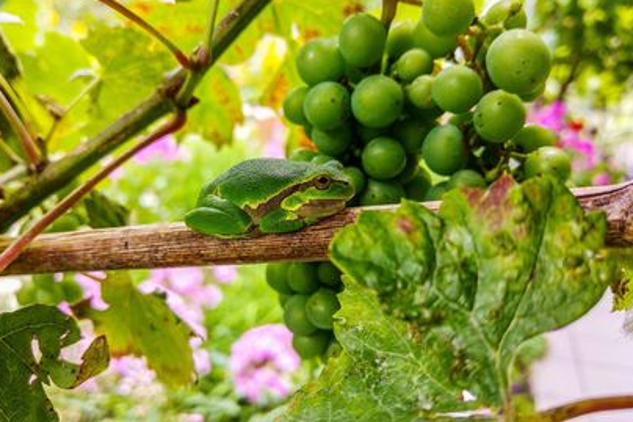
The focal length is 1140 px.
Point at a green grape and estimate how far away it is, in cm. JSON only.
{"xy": [519, 61], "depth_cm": 30.8}
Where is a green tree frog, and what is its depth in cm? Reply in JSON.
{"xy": [270, 198], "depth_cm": 31.0}
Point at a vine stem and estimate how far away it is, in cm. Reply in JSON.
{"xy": [66, 206], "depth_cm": 32.0}
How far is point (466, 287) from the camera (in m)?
0.240
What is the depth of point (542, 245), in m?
0.237
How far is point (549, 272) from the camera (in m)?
0.236
